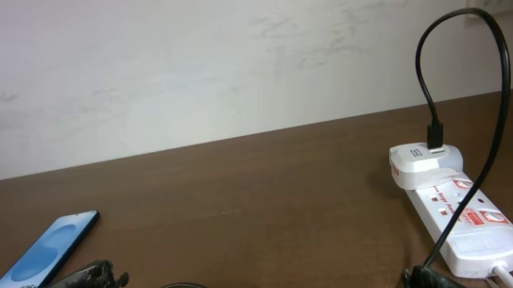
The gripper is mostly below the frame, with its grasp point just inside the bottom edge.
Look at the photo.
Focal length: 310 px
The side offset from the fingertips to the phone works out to 291 mm left.
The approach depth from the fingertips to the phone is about 227 mm.
